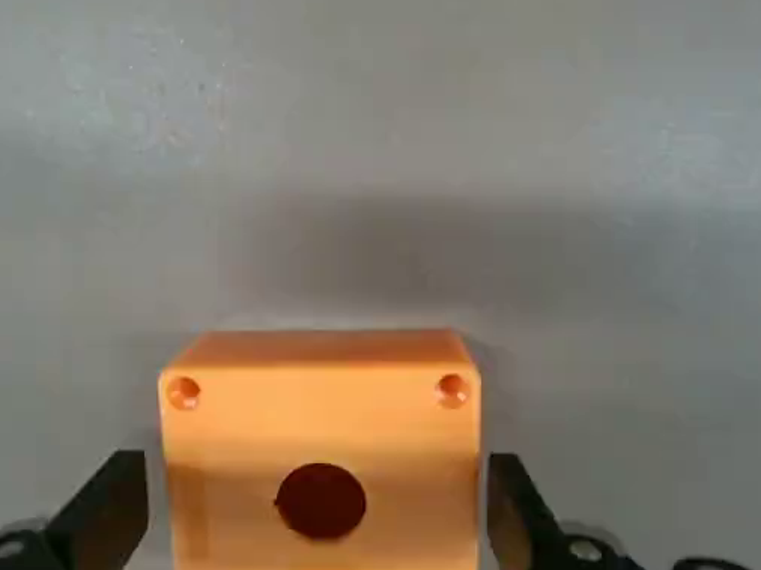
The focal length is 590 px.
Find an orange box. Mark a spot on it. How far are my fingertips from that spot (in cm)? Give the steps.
Where the fingertips would meet: pixel (320, 462), depth: about 15.6 cm
Orange box: pixel (324, 448), depth: about 13.6 cm
Ahead = object depth - fingertip depth = 13.6 - 15.6 = -2.0 cm
Right of the fingertips: about 0.2 cm
Down from the fingertips: about -1.0 cm
Total distance = sqrt(ahead^2 + right^2 + down^2) = sqrt((-2.0)^2 + 0.2^2 + (-1.0)^2) = 2.2 cm
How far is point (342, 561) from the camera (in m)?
0.141
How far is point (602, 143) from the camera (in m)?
0.159
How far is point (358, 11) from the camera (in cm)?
15.3
